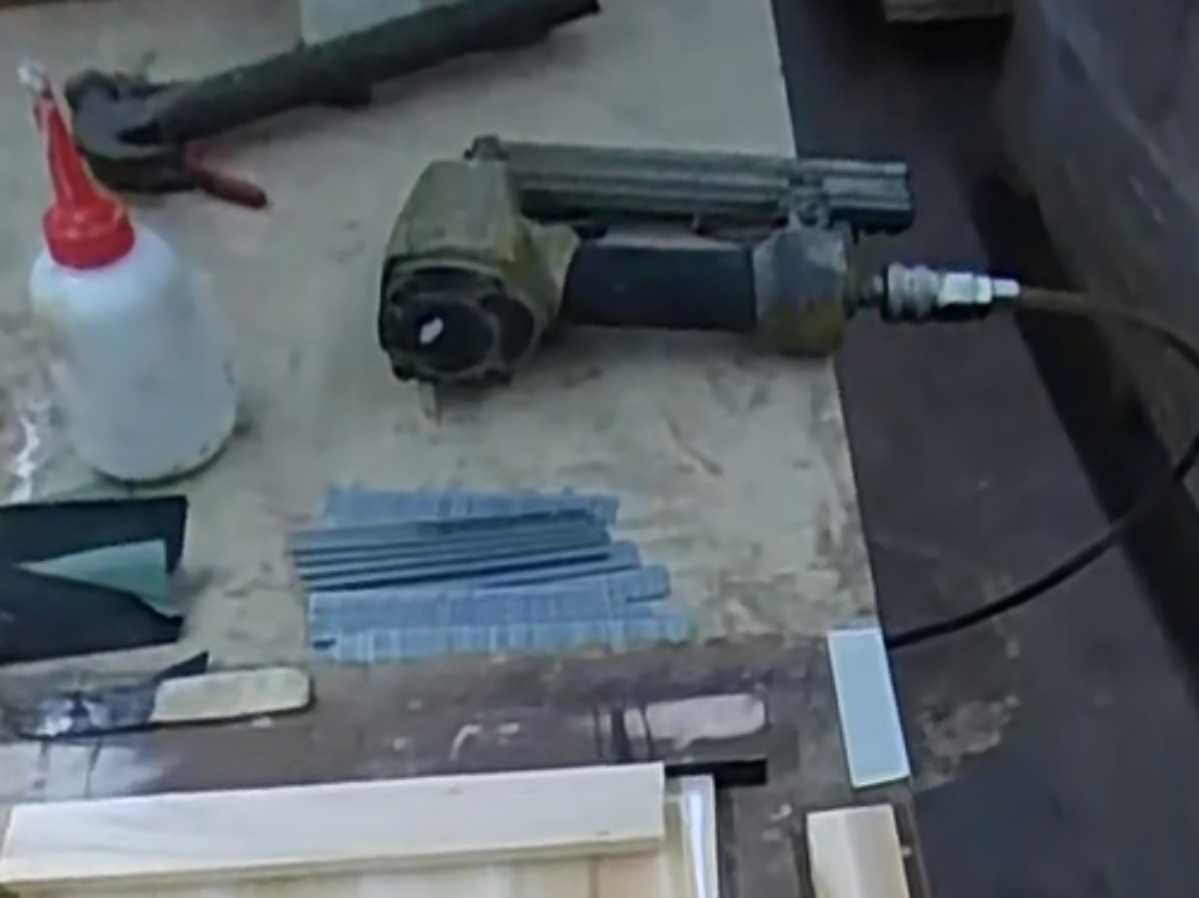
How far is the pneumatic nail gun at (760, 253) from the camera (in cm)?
65.7
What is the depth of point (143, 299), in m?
0.520
